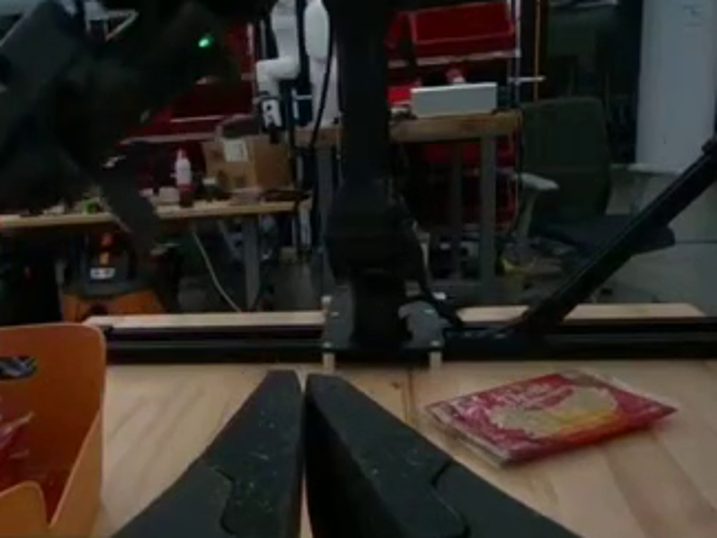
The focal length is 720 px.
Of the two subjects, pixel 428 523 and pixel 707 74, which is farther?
pixel 707 74

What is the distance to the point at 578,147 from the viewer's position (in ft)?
11.493

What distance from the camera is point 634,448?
1.822ft

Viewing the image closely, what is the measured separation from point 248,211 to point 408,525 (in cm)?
269.6

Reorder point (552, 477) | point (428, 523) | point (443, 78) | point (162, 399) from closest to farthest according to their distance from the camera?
point (428, 523), point (552, 477), point (162, 399), point (443, 78)

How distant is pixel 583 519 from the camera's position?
47.0 cm

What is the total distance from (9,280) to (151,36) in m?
2.531

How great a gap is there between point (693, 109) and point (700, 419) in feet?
15.038

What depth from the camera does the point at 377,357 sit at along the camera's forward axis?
726 mm

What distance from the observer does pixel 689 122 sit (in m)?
4.699

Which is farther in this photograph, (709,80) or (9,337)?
(709,80)

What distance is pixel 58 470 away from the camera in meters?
0.508

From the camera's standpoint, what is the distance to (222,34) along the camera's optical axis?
18.02 inches

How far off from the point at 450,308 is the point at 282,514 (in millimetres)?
724

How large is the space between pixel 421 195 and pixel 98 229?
1308mm

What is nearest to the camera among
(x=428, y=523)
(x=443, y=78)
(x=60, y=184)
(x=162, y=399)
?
(x=428, y=523)

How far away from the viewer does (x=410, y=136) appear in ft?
7.907

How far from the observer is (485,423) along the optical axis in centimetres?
57.5

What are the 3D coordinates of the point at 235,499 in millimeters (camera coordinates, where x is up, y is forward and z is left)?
(-21, 64, 11)

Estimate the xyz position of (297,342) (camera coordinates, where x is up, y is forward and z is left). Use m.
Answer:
(-0.076, 0.743, 0.065)

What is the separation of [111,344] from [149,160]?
8.545 ft

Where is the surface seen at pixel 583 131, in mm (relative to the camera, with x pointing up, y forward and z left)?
(631, 3510, -1015)
